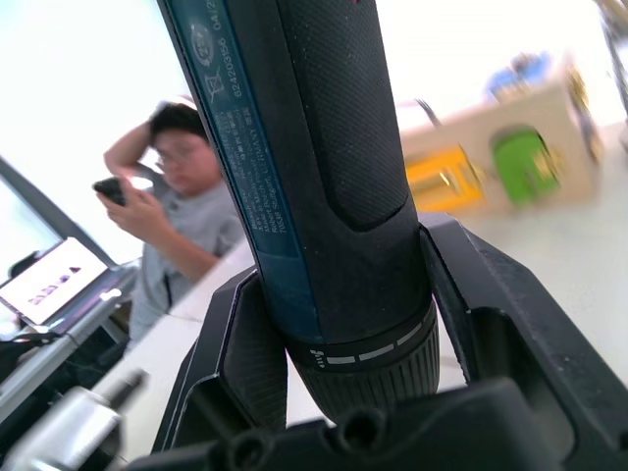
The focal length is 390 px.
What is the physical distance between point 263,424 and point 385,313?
0.03 m

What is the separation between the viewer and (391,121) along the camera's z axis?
0.07 meters

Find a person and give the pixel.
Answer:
[182, 211]

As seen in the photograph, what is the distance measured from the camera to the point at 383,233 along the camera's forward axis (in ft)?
0.24

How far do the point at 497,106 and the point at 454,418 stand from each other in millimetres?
367

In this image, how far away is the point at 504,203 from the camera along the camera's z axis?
1.317 ft

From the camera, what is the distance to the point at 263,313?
0.274 feet

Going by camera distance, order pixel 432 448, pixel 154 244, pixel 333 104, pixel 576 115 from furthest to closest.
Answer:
pixel 154 244 → pixel 576 115 → pixel 333 104 → pixel 432 448

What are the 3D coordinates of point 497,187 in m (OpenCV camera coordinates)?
(0.184, -0.045, 0.391)

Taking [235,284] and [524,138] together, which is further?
[524,138]

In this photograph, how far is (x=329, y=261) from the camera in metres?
0.07

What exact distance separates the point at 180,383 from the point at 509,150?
1.246 ft

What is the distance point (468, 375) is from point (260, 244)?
0.04 meters

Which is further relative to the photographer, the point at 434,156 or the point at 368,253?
the point at 434,156

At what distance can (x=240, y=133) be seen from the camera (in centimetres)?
6.3

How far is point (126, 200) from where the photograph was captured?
0.81 m

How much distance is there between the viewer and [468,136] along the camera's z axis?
372 millimetres

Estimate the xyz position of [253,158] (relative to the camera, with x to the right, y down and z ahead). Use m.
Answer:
(-0.010, -0.012, 0.064)
